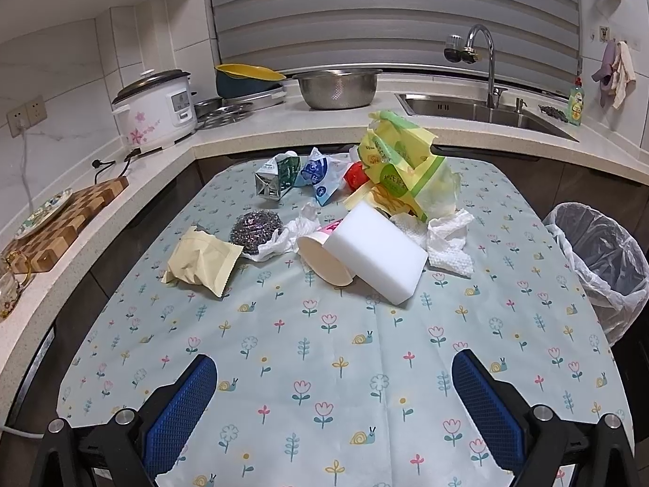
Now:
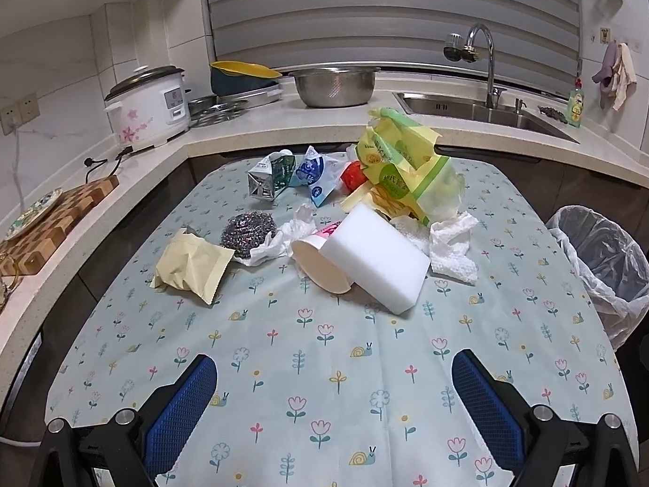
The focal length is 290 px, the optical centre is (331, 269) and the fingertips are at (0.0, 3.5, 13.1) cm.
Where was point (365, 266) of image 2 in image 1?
[365, 260]
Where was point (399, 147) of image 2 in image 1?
[398, 148]
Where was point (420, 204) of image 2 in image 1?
[418, 202]
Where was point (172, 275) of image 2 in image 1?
[183, 270]
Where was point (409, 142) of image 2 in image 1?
[407, 143]
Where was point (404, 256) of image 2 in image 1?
[403, 251]
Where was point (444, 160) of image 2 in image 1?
[440, 159]
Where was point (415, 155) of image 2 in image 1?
[413, 155]
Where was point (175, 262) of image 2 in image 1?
[186, 258]
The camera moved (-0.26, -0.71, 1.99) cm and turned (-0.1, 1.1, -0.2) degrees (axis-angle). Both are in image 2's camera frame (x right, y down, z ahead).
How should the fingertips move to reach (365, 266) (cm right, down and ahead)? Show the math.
Match in image 1: (365, 260)
Lens distortion: small
With the camera's turn undone = (365, 260) rotated by (0.1, -1.1, 0.2) degrees = (359, 260)
Parallax in x = 359 - 365 = -6 px, too small to triangulate
Depth by eye ≈ 25.7 cm
Right of the camera = (x - centre x) × depth / focal length = (365 - 331) × 25.7 / 290 = 3.0 cm
Down from the camera = (y - centre y) × depth / focal length = (266 - 269) × 25.7 / 290 = -0.3 cm
Offset = (right, down, depth) - fingertips = (3.0, -0.3, 25.7) - (0.0, 3.5, 13.1) = (3.0, -3.8, 12.6) cm
Between the fingers? no
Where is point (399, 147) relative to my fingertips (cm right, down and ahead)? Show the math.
Match in image 1: (398, 148)
Lens distortion: small
With the camera's turn undone = (398, 148) rotated by (0.1, -1.1, 0.2) degrees = (393, 148)
Parallax in x = 393 - 399 = -6 px, too small to triangulate
Depth by eye ≈ 31.1 cm
Right of the camera ≈ 7.9 cm
Down from the camera ≈ -14.2 cm
Offset = (right, down, depth) - fingertips = (7.9, -14.2, 31.1) - (0.0, 3.5, 13.1) = (7.9, -17.7, 18.0) cm
Between the fingers? no
